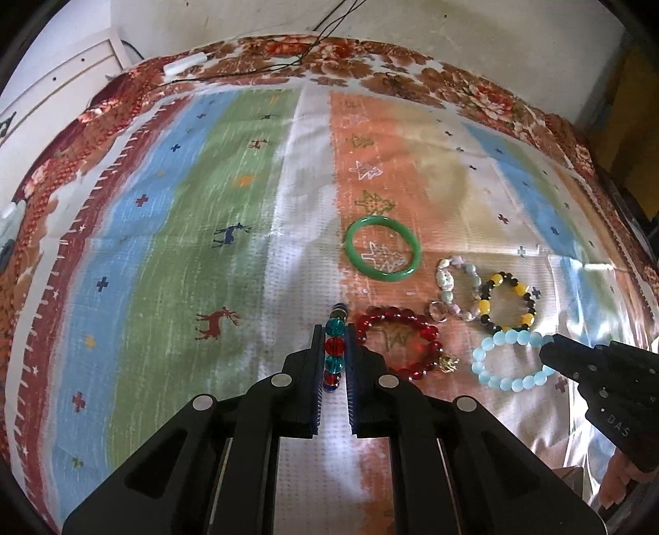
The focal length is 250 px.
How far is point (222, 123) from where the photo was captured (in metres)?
0.328

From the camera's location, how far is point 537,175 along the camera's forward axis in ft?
1.390

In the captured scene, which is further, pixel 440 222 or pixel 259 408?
pixel 440 222

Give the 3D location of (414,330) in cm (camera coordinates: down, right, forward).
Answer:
(4.8, 6.7, 19.7)

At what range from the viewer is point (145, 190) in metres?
0.237

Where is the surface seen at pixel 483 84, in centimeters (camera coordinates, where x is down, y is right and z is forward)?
(-65.9, 52.5, 58.9)

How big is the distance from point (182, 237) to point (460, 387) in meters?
0.281

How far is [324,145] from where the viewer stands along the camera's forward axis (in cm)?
31.5

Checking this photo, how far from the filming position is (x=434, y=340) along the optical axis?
0.628ft

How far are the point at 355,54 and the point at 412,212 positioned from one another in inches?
26.62

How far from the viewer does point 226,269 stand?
0.651ft

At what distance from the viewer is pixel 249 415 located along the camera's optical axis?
2.40 inches

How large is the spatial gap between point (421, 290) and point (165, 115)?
0.537m

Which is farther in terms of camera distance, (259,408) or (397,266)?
(397,266)

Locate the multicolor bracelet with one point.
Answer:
(333, 345)

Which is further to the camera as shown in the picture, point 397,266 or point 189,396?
point 397,266

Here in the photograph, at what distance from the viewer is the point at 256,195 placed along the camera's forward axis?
9.76 inches

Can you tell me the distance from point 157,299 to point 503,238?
0.379 meters
